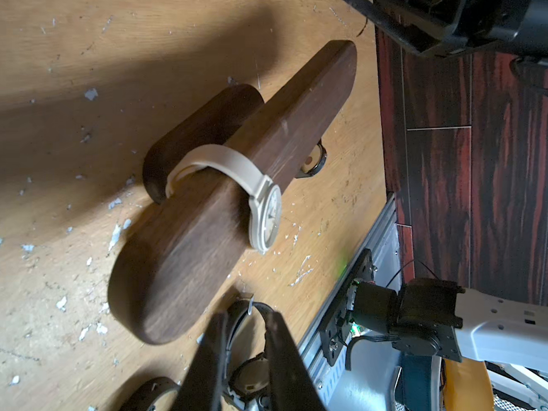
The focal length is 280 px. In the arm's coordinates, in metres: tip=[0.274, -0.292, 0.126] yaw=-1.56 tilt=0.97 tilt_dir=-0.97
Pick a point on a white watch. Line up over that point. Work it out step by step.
White watch: pixel (213, 156)
Spot straight below the gripper: (182, 298)
Offset right in the picture ≈ 0.019 m
Offset up in the picture ≈ 0.056 m
Picture right, in the arm's axes = (cos(yaw), sin(yaw)) = (cos(-1.56), sin(-1.56)) = (0.011, -1.000)
Picture up, in the arm's axes = (-sin(yaw), cos(yaw)) = (1.000, 0.011)
Move = offset right × picture right + offset up × picture up = 0.019 × (0.011, -1.000) + 0.056 × (1.000, 0.011) = (0.056, -0.018) m
New position = tip + move = (0.274, -0.292) + (0.056, -0.018) = (0.330, -0.310) m
Length of the move = √(0.056² + (-0.018)²) = 0.059 m
Lined up before moving (within 0.02 m)? 0.059 ≥ 0.02, so no
